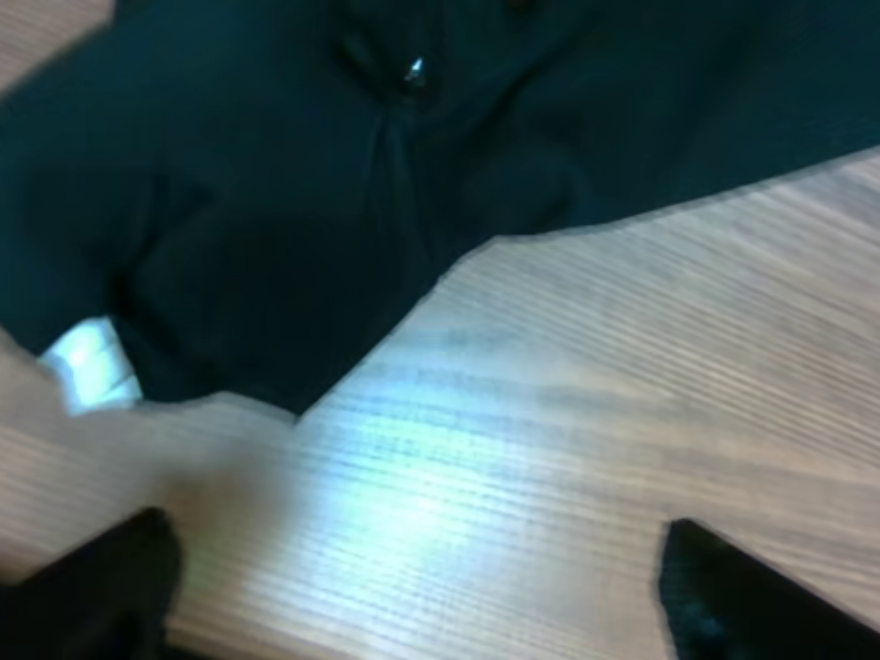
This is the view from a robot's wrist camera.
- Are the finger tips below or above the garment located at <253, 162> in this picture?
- Below.
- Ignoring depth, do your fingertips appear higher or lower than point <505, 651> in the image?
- Higher.
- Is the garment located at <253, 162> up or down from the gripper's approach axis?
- Up.
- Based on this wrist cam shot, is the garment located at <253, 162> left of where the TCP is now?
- Yep.
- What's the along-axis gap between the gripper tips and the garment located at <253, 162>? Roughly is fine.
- 13 centimeters.
